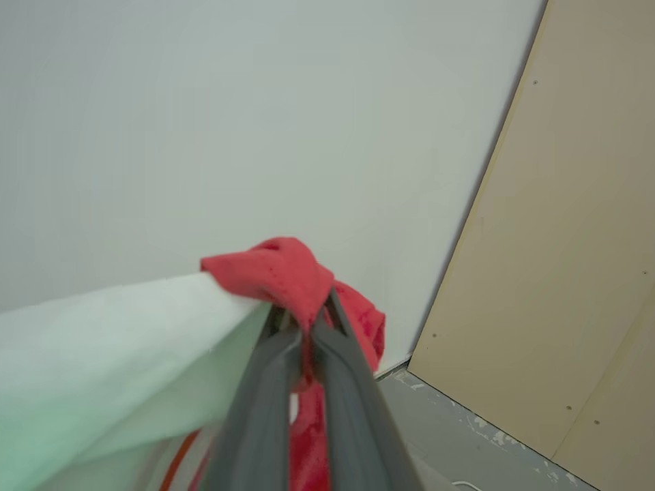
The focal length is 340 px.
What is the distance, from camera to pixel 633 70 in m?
0.870

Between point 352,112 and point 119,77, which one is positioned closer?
point 119,77

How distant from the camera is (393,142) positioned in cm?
71.1

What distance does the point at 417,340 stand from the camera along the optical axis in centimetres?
131.3

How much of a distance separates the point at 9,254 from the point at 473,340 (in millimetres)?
1257

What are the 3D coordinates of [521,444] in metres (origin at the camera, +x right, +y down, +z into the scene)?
(0.647, 0.667, 1.164)

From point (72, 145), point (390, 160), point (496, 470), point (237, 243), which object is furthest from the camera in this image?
point (496, 470)

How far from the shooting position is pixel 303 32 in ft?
1.512

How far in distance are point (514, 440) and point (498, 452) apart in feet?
0.340

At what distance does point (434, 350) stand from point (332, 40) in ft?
3.677

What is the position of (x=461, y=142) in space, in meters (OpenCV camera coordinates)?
(0.359, -0.277, 0.924)

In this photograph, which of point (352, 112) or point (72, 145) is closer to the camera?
point (72, 145)

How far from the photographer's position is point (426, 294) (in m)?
1.176

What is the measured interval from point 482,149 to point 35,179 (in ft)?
3.570

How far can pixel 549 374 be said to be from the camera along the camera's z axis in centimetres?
108.3

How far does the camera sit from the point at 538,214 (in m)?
1.037

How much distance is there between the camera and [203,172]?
43.4 cm

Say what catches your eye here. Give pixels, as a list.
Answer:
- garment (277,269)
